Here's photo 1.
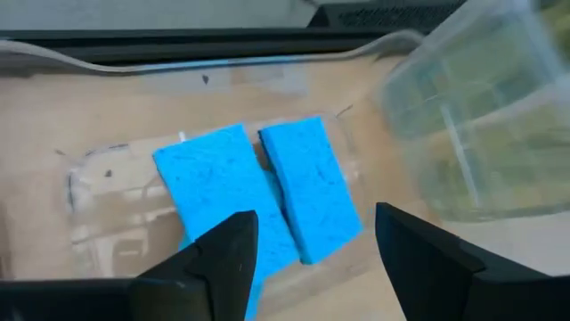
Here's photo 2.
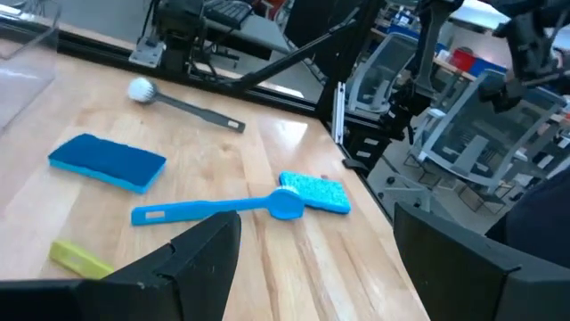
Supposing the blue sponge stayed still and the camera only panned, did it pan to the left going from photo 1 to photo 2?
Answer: No
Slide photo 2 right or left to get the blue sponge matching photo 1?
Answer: Right
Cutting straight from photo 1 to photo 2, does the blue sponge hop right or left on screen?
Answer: Left
